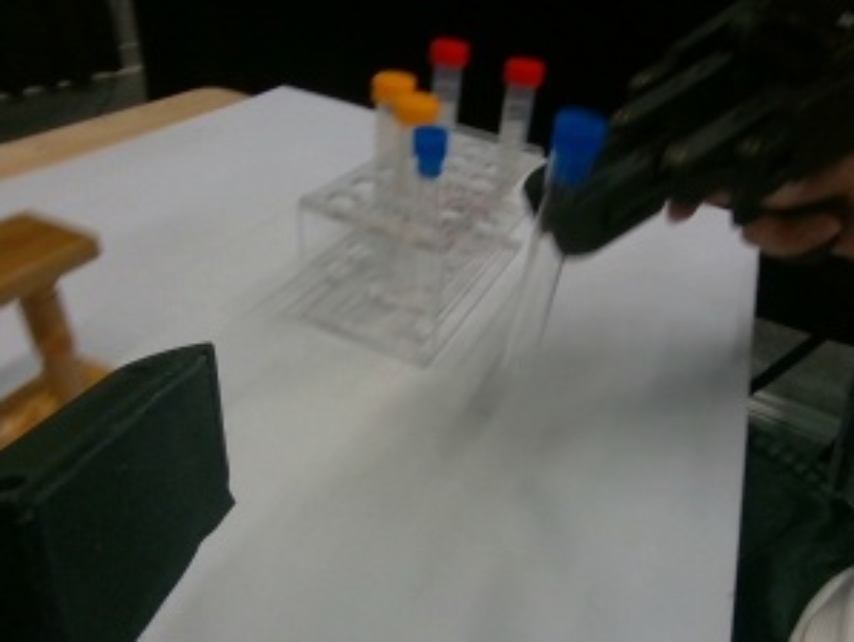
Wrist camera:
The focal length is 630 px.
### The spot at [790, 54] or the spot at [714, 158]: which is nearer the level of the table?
The spot at [714, 158].

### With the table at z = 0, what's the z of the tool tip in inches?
5.4 in.

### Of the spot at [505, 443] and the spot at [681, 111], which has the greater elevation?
The spot at [681, 111].

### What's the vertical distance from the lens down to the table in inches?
8.2 in.

